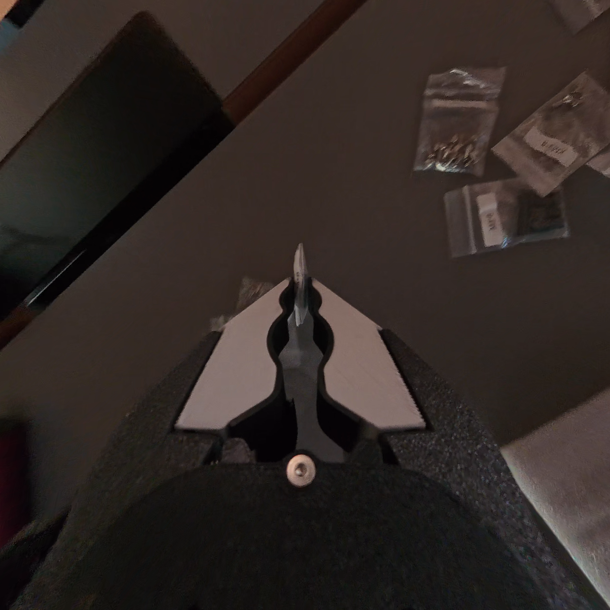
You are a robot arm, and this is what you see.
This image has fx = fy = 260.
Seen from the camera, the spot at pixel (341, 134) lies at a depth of 16.7 cm.
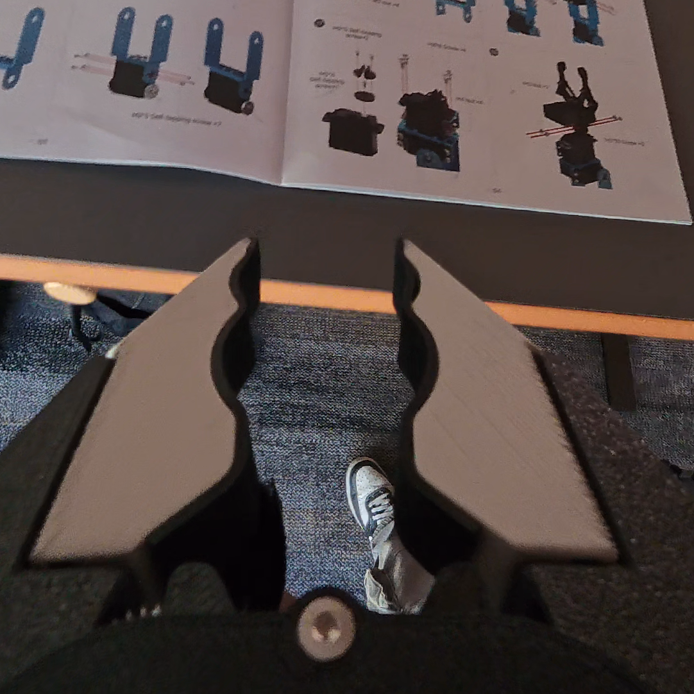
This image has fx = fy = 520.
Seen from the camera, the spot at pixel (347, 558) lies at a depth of 123.8 cm.
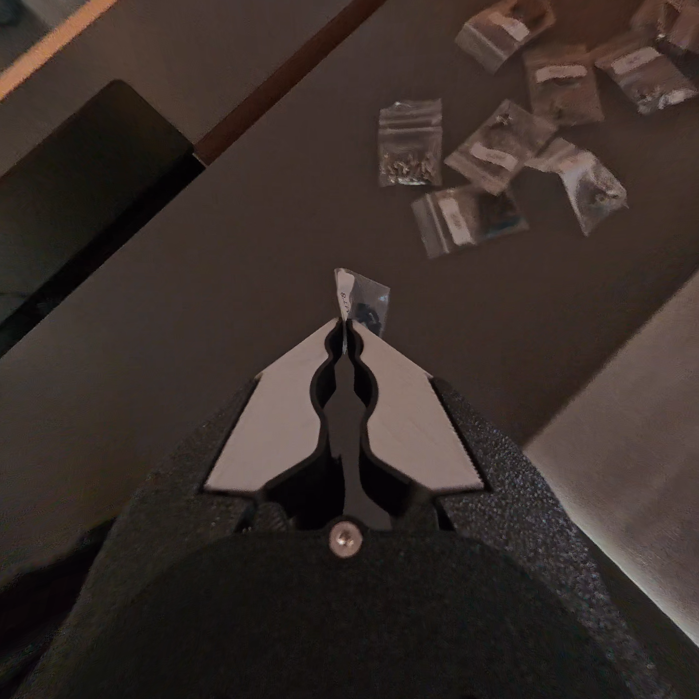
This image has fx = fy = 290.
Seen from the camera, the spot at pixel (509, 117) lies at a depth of 19.1 cm.
